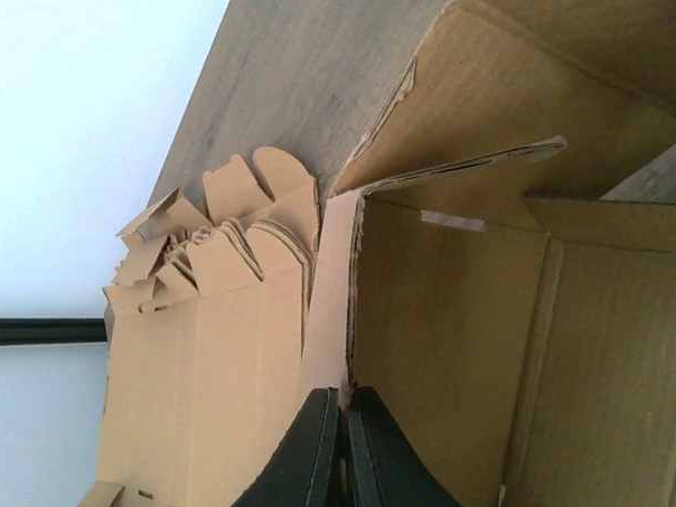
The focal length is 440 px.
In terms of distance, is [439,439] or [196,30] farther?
[196,30]

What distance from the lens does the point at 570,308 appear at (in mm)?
166

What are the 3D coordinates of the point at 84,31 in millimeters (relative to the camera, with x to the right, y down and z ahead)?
(-252, -220, 433)

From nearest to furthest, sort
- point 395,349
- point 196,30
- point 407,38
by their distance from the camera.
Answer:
1. point 395,349
2. point 407,38
3. point 196,30

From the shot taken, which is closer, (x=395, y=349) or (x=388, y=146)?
(x=388, y=146)

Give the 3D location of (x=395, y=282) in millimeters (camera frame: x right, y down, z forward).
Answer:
(20, 10, 149)

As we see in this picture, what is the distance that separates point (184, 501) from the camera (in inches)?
13.88

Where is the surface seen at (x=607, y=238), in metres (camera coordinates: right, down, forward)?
(0.095, -0.005, 0.152)

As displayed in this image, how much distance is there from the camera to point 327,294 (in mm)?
96

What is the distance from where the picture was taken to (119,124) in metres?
0.51

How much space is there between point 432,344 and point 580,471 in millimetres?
71

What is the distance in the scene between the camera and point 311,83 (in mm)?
326

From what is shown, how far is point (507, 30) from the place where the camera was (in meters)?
0.10

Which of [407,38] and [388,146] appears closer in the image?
[388,146]

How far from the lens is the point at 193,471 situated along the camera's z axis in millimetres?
350

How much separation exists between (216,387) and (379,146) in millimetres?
284

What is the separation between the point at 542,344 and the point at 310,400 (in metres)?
0.12

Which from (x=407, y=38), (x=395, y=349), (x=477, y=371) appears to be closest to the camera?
(x=395, y=349)

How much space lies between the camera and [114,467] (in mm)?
450

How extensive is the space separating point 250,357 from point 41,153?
376mm

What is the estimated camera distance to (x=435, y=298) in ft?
0.53

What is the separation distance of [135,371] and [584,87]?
1.551ft

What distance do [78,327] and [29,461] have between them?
0.694ft
